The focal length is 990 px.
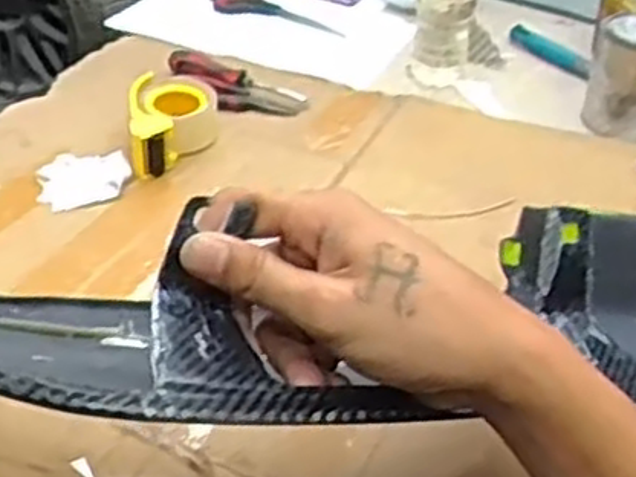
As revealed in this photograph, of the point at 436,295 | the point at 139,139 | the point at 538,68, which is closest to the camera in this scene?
the point at 436,295

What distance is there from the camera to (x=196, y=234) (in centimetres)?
38.1

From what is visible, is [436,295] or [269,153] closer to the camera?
[436,295]

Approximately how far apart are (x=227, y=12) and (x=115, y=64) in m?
0.246

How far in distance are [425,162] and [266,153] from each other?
0.608 feet

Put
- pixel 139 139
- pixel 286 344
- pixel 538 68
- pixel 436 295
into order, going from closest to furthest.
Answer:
pixel 436 295 < pixel 286 344 < pixel 139 139 < pixel 538 68

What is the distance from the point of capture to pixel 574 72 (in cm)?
134.8

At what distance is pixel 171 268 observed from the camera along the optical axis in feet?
1.249

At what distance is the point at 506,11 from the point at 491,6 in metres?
0.024

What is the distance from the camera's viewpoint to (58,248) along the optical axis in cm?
100.1

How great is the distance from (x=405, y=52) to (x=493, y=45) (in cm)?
15.0

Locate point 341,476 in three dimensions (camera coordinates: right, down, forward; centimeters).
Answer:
(1.9, 19.3, 80.1)

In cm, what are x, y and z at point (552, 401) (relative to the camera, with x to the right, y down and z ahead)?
(8.5, 5.9, 35.4)

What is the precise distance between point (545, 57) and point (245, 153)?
0.508 metres

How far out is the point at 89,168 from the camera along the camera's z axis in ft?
3.593

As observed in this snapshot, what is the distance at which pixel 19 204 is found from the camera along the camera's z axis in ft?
3.457

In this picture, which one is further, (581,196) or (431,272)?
(581,196)

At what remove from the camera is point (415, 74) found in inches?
52.65

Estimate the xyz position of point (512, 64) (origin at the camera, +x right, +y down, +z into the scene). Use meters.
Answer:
(0.280, -0.249, 1.406)

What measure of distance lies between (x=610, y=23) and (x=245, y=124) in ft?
1.557

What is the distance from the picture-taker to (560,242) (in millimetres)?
490

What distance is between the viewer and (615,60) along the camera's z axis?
1.186m

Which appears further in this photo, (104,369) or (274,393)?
(104,369)
